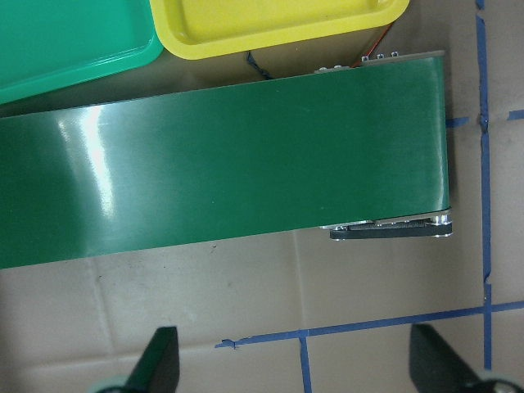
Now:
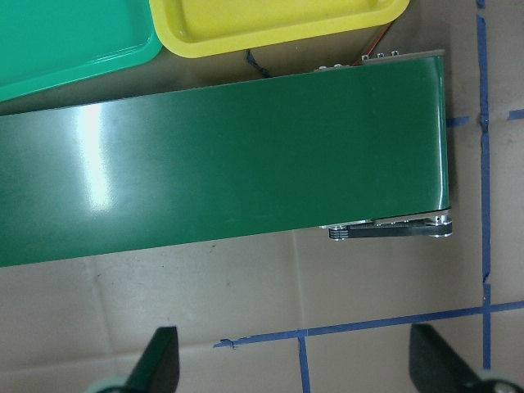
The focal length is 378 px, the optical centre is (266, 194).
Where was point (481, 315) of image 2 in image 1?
[481, 315]
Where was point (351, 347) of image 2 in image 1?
[352, 347]
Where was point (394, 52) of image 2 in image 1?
[393, 53]
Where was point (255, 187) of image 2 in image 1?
[255, 188]
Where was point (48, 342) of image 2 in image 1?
[50, 343]
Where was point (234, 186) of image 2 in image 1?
[235, 187]
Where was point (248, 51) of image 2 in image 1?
[248, 53]
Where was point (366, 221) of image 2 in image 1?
[366, 221]
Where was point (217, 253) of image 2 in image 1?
[218, 253]
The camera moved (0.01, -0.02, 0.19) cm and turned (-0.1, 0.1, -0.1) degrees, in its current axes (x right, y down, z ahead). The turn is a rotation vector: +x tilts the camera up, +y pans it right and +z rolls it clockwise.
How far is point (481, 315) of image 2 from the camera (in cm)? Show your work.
In image 1: (481, 315)
Lens distortion: small
Without the rotation = (481, 315) rotated by (0.1, -0.1, 0.1) degrees = (480, 315)
Shift in x = 480 - 481 = -1 px, too small to triangulate
Depth ≈ 48.5 cm
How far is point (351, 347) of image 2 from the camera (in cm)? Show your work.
In image 1: (352, 347)
Lens distortion: small
Without the rotation = (352, 347) rotated by (0.1, -0.1, 0.1) degrees = (351, 346)
Shift in y = 346 - 347 = -1 px, too small to triangulate
Depth ≈ 49.0 cm
